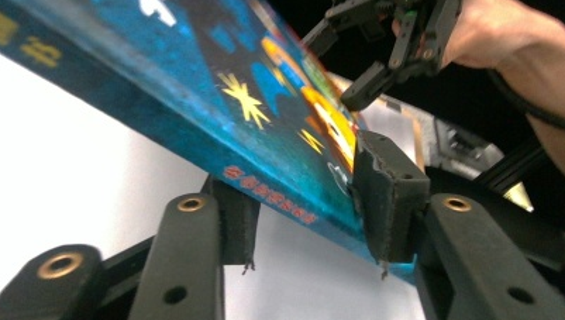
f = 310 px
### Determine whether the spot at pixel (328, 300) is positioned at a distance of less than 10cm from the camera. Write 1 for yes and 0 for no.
0

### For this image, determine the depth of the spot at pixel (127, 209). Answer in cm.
Roughly 19cm.

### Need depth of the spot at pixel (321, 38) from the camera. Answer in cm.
It's about 29cm away.

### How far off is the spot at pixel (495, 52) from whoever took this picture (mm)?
I'd say 254mm.

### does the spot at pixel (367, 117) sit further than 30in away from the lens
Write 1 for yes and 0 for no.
0

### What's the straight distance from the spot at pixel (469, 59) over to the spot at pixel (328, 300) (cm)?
Straight line: 24cm.

